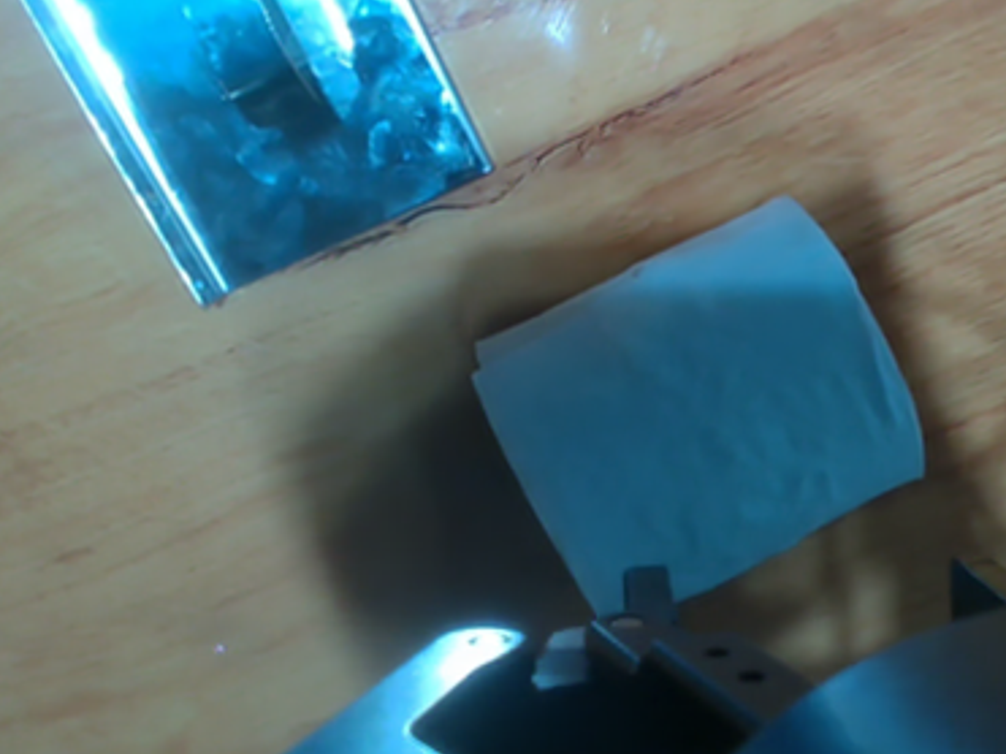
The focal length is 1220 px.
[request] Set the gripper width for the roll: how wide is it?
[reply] 10.7 centimetres.
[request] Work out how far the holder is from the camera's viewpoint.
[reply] 37.5 centimetres.
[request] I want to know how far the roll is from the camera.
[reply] 33.6 centimetres.
